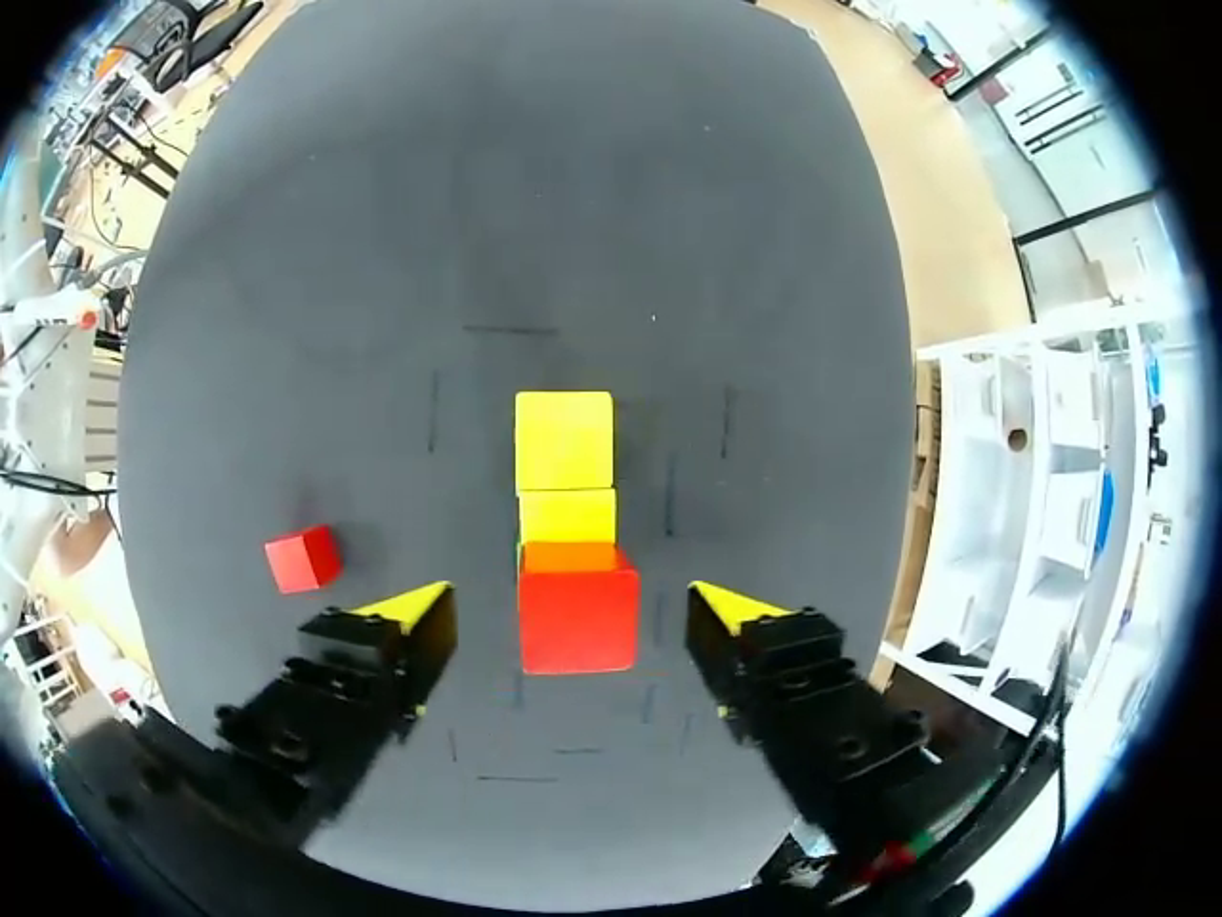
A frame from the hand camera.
Which side edge of the image does the yellow cube located at (562, 428) fail to be nearer to than the square-edged red cube located at (302, 558), right or left? Answer: left
Would a person facing the camera need to reach to their left to get the square-edged red cube located at (302, 558)? Answer: no
